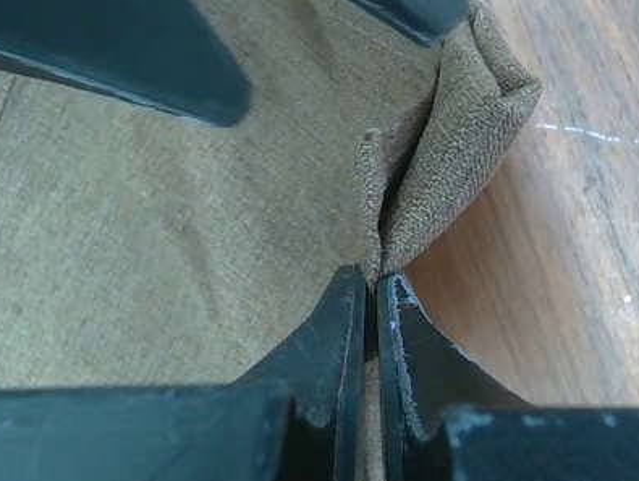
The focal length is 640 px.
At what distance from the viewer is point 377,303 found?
0.123 m

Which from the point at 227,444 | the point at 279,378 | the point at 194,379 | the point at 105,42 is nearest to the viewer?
the point at 227,444

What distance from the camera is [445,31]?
0.105 meters

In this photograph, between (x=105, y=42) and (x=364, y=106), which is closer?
(x=105, y=42)

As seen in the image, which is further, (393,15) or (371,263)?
(371,263)

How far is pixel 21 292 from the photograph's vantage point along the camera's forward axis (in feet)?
0.874

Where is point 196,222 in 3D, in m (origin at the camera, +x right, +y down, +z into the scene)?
(-0.045, -0.007, 0.239)

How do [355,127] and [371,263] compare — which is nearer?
[371,263]

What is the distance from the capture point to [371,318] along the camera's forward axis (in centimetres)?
12.3

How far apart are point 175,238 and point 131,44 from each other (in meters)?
0.113

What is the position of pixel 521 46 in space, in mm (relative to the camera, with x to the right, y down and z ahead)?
(67, -64, 203)

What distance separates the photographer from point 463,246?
216 mm

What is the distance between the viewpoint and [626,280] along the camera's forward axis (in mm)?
203

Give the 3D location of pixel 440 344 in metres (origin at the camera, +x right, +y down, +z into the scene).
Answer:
(0.019, 0.016, 0.097)

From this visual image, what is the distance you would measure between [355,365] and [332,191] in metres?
0.138

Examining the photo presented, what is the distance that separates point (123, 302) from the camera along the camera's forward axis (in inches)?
9.97

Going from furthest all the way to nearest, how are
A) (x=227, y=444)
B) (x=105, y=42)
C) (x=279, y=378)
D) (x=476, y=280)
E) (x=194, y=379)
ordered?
(x=194, y=379)
(x=476, y=280)
(x=105, y=42)
(x=279, y=378)
(x=227, y=444)

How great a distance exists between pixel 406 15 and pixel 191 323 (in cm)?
17.0

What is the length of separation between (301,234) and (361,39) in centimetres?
7.1

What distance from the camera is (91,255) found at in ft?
0.835

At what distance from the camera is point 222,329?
0.794ft

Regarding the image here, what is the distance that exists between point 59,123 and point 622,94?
0.674 ft

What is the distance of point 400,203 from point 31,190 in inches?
7.16
